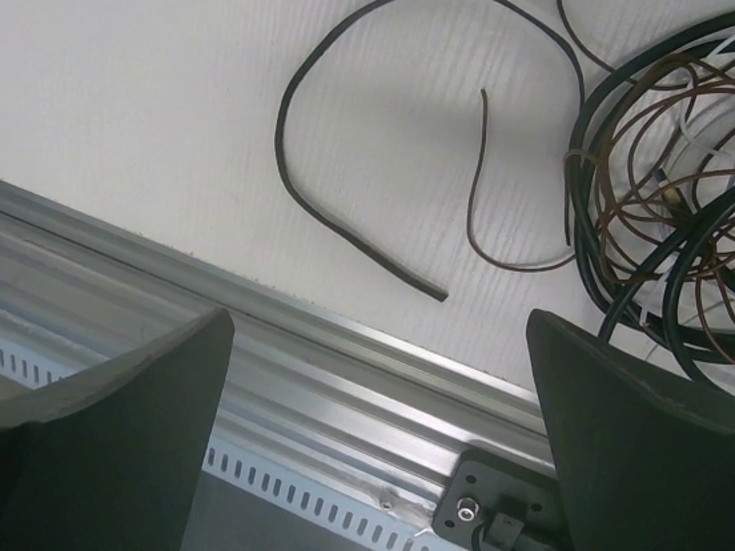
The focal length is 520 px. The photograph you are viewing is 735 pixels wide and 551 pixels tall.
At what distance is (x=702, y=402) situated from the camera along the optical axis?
3.17 inches

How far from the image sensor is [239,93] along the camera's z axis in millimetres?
275

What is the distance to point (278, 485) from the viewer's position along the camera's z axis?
0.372 meters

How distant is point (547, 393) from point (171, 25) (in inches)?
10.36

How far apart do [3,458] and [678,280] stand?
0.716 feet

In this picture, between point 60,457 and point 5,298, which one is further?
point 5,298

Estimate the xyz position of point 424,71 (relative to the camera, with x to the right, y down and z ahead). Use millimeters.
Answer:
(27, -98, 242)

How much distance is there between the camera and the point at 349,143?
0.872 feet

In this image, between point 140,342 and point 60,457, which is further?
point 140,342

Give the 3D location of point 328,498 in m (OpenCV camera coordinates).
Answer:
(-0.027, 0.153, 0.361)

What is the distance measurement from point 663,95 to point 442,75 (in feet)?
0.316

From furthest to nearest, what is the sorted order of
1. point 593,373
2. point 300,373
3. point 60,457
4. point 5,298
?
point 5,298, point 300,373, point 593,373, point 60,457

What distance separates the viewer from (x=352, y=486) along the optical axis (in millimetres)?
351

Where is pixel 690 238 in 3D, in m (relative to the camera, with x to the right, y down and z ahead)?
(0.125, -0.014, 0.195)

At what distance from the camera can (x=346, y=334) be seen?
31.2 centimetres

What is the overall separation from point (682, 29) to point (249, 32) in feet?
0.655

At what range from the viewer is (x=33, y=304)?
381 mm

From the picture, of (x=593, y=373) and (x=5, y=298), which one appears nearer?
(x=593, y=373)

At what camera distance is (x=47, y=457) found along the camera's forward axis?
7.1 cm

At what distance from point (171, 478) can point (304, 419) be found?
237 millimetres

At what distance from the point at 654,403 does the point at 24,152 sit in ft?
1.244

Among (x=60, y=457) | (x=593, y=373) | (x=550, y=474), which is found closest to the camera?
(x=60, y=457)

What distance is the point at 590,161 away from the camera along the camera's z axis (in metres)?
0.223
